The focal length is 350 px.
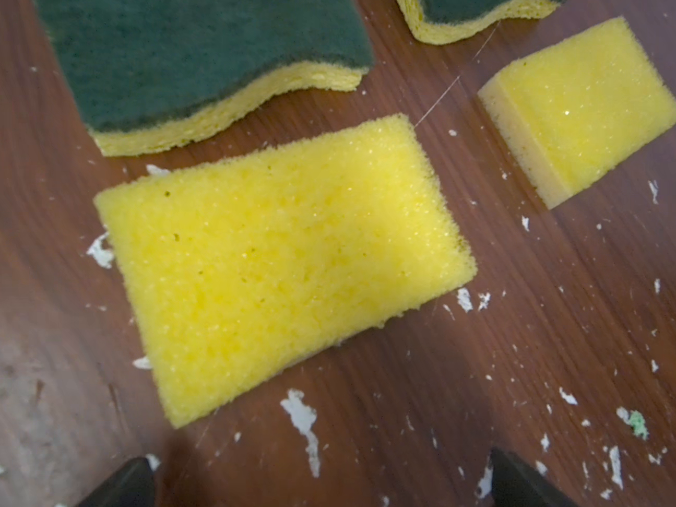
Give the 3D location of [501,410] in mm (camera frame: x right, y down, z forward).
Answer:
(67, 61, 149)

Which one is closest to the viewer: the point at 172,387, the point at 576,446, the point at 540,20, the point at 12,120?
the point at 172,387

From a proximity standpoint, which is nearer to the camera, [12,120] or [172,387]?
[172,387]

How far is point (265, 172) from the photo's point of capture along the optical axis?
0.123 meters

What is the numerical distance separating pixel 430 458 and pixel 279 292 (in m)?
0.084

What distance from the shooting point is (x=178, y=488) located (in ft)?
0.326

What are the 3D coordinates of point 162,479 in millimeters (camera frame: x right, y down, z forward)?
(-53, 64, 99)

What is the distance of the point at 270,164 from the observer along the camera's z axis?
0.409 ft

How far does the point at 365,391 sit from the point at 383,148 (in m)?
0.090

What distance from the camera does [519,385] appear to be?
156 mm

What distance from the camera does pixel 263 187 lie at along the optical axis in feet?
0.398

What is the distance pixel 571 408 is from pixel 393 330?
0.297ft

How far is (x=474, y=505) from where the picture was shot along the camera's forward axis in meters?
0.134

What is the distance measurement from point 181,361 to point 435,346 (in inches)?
3.92

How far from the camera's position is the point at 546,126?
180 mm

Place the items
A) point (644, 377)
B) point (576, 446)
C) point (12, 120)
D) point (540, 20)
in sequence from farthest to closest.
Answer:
point (540, 20)
point (644, 377)
point (576, 446)
point (12, 120)

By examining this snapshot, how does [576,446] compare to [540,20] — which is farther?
[540,20]

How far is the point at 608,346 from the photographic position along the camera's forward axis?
0.590ft

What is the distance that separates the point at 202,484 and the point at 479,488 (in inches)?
4.09

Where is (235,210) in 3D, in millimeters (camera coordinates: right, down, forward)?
(-34, -13, 115)

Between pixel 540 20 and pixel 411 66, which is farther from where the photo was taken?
pixel 540 20

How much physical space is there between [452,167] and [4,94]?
18.2cm

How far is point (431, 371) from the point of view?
0.474 ft
